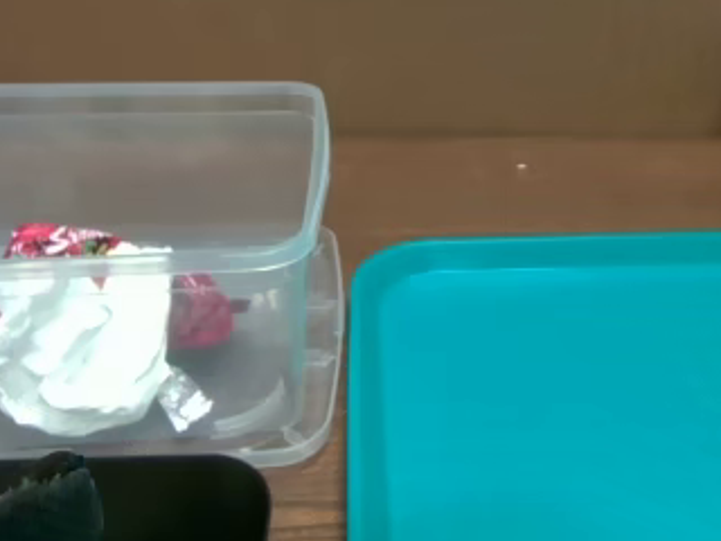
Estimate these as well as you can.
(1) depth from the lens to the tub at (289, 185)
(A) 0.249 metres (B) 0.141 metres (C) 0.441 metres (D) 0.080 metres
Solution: C
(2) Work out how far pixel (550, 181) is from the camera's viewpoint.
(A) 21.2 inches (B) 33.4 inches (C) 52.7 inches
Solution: A
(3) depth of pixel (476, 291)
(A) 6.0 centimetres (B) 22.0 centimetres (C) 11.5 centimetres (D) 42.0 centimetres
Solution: D
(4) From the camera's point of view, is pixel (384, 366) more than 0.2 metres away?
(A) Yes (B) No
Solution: A
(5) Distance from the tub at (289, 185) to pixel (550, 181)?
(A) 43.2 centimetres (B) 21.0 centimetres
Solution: B
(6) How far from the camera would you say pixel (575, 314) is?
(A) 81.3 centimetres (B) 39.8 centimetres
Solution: B
